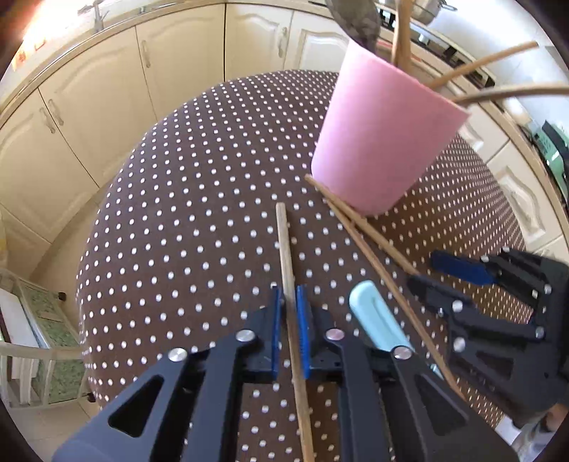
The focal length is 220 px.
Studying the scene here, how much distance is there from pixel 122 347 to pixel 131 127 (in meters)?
1.048

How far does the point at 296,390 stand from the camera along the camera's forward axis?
0.345ft

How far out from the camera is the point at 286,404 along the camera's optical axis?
0.335 feet

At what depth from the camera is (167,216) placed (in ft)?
0.455

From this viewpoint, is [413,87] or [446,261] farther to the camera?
[446,261]

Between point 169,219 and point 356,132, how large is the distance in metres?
0.135

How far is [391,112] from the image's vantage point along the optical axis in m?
0.087

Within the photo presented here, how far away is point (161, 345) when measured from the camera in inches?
4.12

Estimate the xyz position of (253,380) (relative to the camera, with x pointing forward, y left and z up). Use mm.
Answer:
(65, 12, -51)

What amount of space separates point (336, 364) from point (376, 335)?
73 millimetres

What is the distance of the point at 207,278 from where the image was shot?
0.417 feet

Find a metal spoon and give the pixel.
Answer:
(359, 21)

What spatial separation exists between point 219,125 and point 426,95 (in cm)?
17.6

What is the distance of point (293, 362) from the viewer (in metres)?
0.112

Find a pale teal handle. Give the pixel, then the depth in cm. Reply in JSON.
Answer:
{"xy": [376, 320], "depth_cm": 12.7}

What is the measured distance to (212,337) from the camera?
11.3 cm

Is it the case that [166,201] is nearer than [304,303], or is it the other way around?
[304,303]

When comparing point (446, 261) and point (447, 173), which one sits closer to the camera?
point (446, 261)

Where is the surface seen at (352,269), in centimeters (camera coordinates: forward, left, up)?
(14.3, -4.5, -2.2)

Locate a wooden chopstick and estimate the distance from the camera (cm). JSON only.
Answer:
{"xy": [284, 242], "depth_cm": 14.1}
